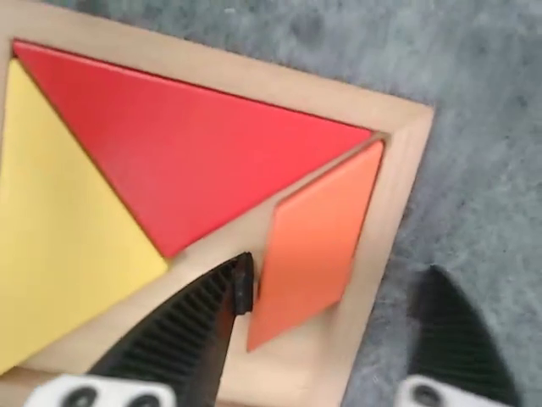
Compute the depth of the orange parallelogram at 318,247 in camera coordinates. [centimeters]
roughly 11.3 cm
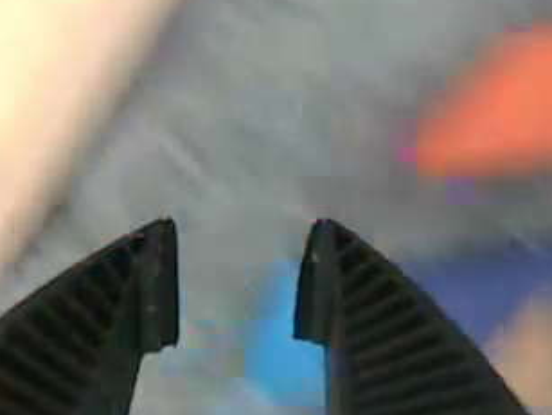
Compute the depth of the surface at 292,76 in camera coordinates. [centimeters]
roughly 16.8 cm
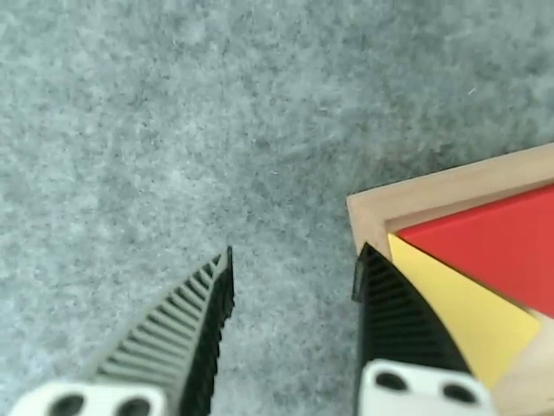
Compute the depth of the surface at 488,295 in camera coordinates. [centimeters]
roughly 13.7 cm
